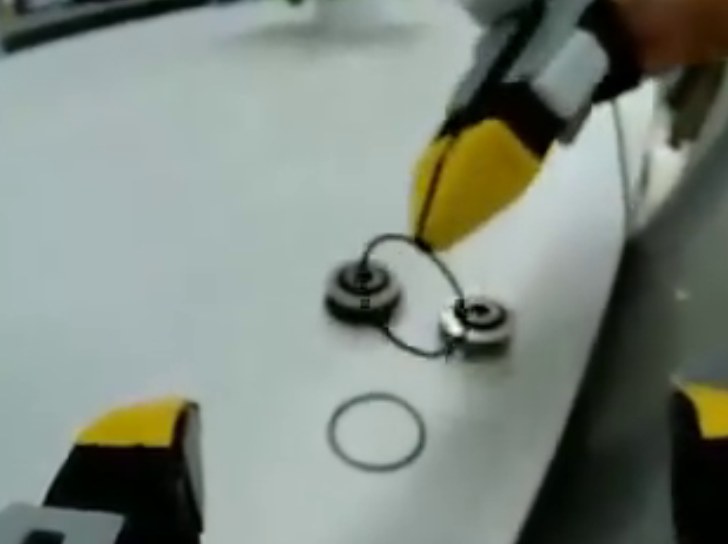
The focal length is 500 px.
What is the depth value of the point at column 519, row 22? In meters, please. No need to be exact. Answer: Approximately 0.20 m
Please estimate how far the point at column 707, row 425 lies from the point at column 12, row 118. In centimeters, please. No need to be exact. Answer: Approximately 74 cm
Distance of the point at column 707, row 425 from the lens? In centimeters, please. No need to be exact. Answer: Approximately 8 cm
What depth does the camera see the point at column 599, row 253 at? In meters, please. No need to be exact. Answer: Approximately 0.34 m
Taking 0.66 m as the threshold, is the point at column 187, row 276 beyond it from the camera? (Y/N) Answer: N
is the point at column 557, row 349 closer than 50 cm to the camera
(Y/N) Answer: Y
